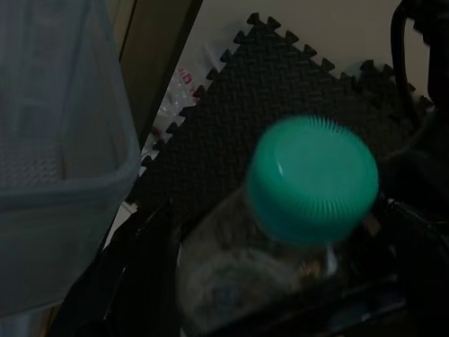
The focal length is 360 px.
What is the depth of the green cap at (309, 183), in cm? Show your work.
Real size ≈ 3.1 cm
Opposite edges: (250, 159), (370, 208)
Size in pixels = √((370 − 250)² + (208 − 159)²) = 130 px
Distance from the camera = focal length × real size ÷ size in pixels = 360 × 3.1 ÷ 130 = 8.6 cm
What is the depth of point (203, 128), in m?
0.83
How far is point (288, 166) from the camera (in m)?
0.08
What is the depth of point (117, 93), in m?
0.23
